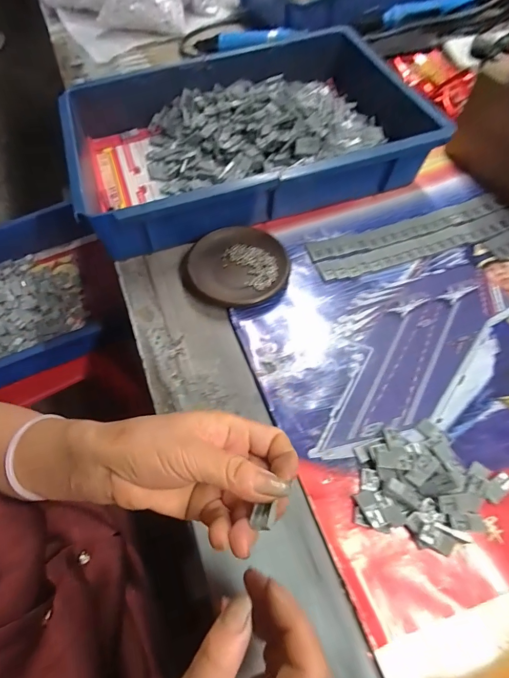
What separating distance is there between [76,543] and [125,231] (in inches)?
12.61

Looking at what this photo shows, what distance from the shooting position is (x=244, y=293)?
0.409 metres

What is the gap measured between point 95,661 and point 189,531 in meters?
0.194

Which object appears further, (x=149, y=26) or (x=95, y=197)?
(x=149, y=26)

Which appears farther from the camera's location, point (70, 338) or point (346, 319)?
point (70, 338)

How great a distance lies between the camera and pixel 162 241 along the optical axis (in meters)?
0.428

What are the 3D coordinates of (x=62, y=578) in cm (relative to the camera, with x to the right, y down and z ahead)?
(-16.4, 20.4, 28.7)

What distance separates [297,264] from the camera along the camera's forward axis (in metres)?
0.441

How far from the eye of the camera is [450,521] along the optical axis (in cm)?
29.8

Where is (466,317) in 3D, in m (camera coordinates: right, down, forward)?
(0.216, -0.022, 0.410)

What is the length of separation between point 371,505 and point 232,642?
16.4cm

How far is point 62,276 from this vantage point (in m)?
0.635

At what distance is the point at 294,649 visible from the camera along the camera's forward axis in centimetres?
17.8

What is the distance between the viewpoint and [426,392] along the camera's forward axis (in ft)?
1.193

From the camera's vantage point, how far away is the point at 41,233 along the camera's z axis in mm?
646

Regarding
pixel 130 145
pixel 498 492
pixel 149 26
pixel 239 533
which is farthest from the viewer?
pixel 149 26

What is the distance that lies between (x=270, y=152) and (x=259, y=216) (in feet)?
0.372

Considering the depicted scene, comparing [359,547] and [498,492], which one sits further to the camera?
[498,492]

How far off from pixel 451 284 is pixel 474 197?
14.9 cm

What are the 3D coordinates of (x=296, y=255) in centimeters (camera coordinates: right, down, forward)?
(4.6, -9.9, 44.9)

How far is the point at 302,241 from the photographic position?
1.515 feet

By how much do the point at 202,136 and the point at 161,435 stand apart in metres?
0.468

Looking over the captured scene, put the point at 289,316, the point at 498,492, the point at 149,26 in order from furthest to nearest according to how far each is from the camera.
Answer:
the point at 149,26
the point at 289,316
the point at 498,492
